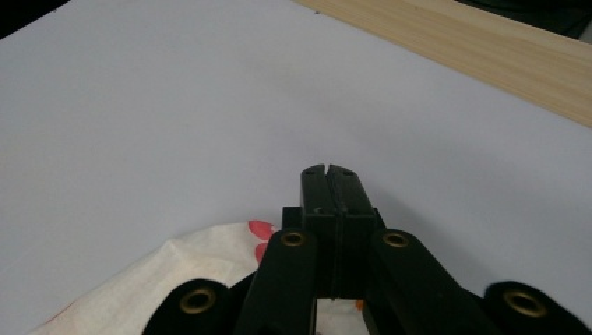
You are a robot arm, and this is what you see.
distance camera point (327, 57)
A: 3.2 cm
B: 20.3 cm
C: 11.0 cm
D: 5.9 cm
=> B
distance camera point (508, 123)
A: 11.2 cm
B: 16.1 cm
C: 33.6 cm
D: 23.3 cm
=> B
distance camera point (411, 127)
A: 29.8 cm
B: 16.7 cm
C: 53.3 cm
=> B
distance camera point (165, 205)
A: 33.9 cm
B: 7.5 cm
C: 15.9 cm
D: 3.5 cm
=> C
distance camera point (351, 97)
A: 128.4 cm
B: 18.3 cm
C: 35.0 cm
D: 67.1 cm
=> B
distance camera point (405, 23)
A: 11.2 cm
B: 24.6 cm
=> B
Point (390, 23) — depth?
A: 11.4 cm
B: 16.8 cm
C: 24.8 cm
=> C
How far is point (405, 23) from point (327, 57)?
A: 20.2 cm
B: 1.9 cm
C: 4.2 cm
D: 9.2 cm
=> D
